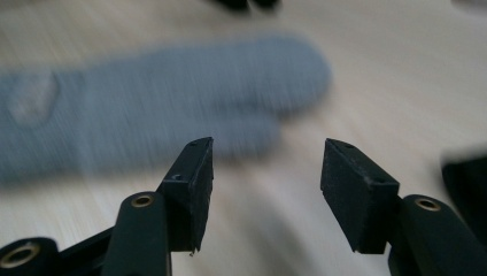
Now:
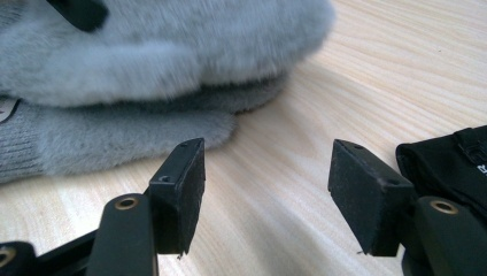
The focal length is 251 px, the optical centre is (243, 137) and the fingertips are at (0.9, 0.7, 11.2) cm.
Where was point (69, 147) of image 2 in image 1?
[110, 144]
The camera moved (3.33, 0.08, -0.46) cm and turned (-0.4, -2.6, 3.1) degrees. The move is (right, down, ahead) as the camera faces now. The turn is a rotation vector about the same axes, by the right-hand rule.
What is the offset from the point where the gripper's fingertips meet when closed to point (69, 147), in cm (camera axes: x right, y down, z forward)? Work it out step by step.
Same point in image 1: (110, 144)
Lens distortion: small
Corrected for the turn = (110, 144) rotated by (0.4, 2.6, -3.1) degrees = (125, 149)
Parallax in x = 125 − 69 = 56 px
Pixels from centre = 125 − 243 = -118 px
Depth = (focal length × move right − pixels from centre × move ahead) ÷ parallax = (251 × 3.33 − (-118) × (-0.46)) ÷ 56 = (835.83 − 54.28) ÷ 56 = 781.55 ÷ 56 = 14.0 cm
Right of the camera = (x − centre x) × depth ÷ focal length = (69 − 243) × 14.0 ÷ 251 = -9.7 cm
Down from the camera = (y − centre y) × depth ÷ focal length = (147 − 137) × 14.0 ÷ 251 = 0.6 cm
From the fingertips = (right, down, depth) − fingertips = (-9.7, 0.6, 14.0) − (0.9, 0.7, 11.2) = (-10.6, -0.1, 2.8) cm
If I closed now, would that point be between the fingertips? no
